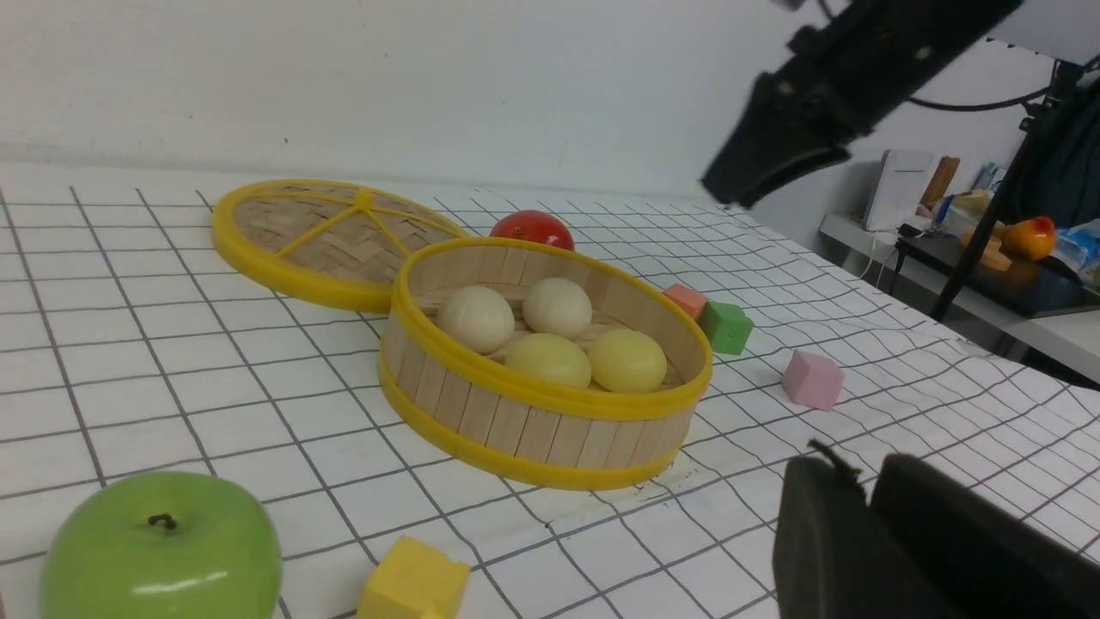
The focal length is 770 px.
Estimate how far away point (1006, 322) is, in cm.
118.7
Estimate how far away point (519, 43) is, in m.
0.86
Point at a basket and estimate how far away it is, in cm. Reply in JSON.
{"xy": [552, 435], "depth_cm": 43.7}
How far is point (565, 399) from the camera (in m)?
0.43
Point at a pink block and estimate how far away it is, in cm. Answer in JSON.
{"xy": [811, 376], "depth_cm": 63.1}
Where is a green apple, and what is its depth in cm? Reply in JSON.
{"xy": [166, 544], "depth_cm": 25.7}
